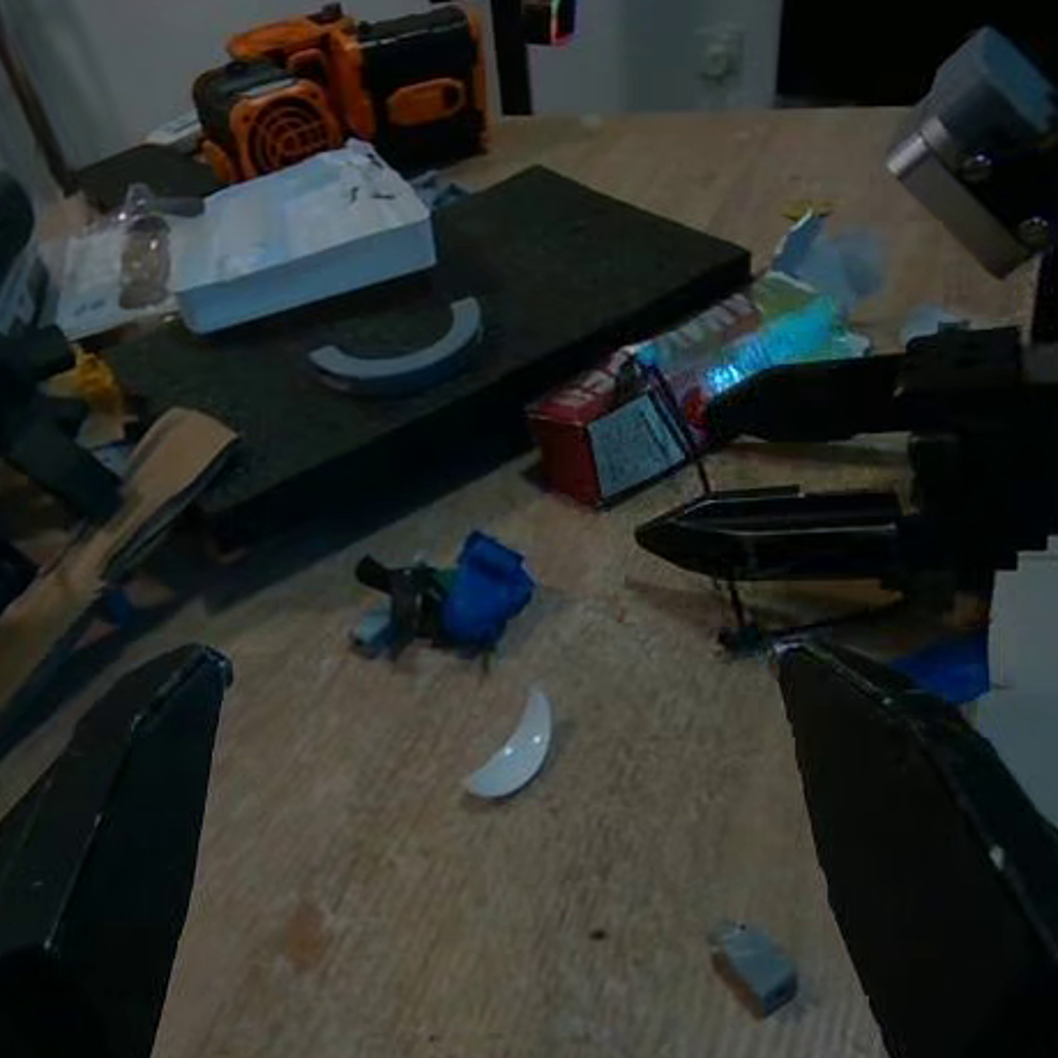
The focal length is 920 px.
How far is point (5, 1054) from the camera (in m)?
0.063
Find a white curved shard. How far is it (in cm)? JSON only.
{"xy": [515, 761], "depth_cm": 25.0}
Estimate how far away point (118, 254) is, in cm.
50.1
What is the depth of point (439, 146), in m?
0.584
